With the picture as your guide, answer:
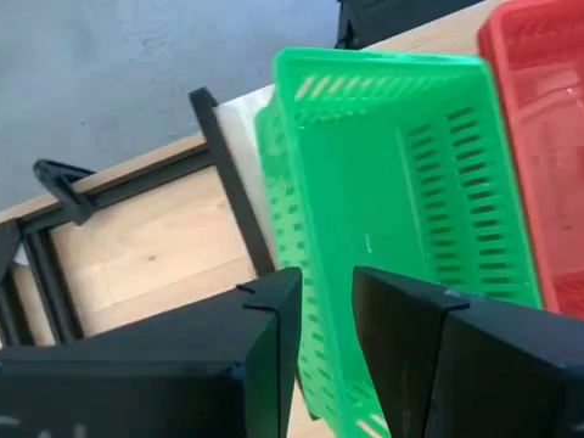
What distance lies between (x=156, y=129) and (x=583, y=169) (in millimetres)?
1146

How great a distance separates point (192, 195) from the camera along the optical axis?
404 mm

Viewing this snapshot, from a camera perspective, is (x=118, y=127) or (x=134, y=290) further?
(x=118, y=127)

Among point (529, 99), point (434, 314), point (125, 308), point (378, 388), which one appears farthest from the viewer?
point (125, 308)

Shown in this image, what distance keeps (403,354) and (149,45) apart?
135.1 centimetres

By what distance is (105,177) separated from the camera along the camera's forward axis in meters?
0.395

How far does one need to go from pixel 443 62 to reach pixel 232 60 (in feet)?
3.668

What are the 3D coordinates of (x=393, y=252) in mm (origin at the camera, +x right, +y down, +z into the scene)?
(60, 20, 234)

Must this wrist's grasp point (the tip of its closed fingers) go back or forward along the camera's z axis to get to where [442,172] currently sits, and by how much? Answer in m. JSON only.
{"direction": "forward", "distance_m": 0.110}

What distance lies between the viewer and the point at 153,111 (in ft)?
3.931

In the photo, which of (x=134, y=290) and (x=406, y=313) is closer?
(x=406, y=313)

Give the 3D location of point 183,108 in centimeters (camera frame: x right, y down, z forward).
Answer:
(-33.1, -33.3, 119.1)

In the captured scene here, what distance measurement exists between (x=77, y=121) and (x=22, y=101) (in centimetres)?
19.8

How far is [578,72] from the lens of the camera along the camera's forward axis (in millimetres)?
246

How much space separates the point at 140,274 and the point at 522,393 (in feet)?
1.325

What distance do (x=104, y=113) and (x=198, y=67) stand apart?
32.8 cm

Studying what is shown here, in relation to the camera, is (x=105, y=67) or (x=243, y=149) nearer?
(x=243, y=149)

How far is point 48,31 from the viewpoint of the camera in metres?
1.240

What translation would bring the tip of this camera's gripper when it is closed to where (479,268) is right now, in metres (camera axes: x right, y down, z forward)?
(0.090, 0.006, 0.097)

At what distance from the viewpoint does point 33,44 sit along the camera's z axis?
124.0 centimetres

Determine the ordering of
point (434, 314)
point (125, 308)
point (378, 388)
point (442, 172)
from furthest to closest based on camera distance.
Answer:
point (125, 308) → point (442, 172) → point (378, 388) → point (434, 314)

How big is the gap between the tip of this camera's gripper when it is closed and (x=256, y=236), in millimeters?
114

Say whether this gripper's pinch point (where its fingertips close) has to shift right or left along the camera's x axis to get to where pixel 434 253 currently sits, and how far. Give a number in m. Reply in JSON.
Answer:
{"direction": "right", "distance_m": 0.075}

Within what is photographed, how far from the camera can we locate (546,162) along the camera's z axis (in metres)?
0.245

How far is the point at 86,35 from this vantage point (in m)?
1.230

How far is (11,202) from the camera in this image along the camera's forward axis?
1.214m

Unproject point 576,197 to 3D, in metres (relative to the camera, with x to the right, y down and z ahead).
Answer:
(0.176, -0.013, 0.243)
